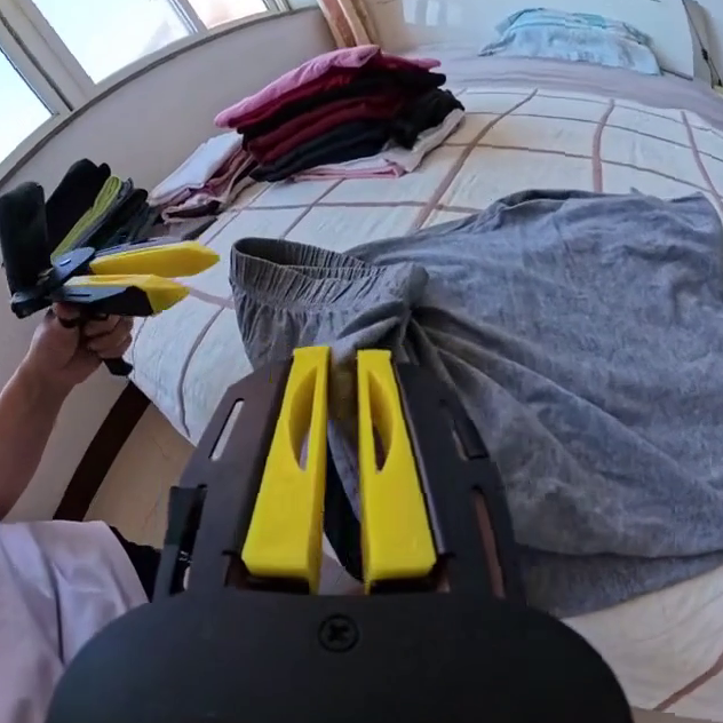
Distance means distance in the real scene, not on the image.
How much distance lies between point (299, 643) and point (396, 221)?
1.532ft

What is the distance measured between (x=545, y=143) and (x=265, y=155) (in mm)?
565

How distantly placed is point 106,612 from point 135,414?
171.5 cm

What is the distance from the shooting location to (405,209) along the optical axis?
1.453ft

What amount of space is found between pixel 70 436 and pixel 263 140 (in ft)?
5.736

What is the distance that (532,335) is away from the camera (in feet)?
0.787

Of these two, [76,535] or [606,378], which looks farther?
[76,535]

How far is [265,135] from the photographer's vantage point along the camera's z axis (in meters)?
0.564

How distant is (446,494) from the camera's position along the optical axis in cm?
6.9

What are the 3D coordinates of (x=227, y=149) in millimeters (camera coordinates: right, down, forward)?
(-338, -558, 691)

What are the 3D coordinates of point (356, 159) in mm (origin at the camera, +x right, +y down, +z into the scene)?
(-7, -385, 548)

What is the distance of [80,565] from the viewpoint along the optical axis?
23.6cm

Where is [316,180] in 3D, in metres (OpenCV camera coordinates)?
(-0.094, -0.394, 0.634)

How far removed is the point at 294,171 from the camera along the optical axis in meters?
0.622

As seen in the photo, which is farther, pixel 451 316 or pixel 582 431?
pixel 451 316

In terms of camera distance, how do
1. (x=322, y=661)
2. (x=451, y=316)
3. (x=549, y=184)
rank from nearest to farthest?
(x=322, y=661)
(x=451, y=316)
(x=549, y=184)

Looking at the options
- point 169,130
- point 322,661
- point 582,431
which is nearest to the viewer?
point 322,661

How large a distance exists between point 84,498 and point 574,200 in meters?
2.366

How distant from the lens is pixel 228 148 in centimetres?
69.1

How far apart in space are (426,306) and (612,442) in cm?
18.6

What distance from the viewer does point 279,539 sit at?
0.193ft

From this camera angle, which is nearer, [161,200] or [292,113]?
[292,113]

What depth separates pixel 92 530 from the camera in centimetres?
29.8
